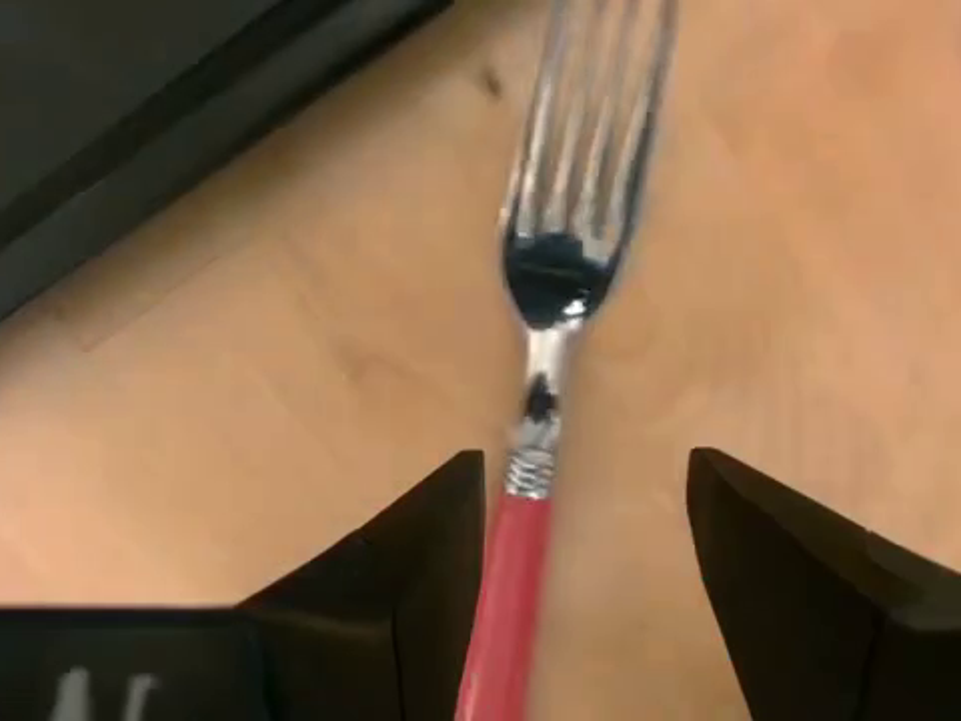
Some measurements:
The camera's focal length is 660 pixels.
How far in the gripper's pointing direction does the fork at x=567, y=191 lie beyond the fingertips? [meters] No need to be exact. About 0.03 meters, forward only.
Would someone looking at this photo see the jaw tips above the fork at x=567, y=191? No.
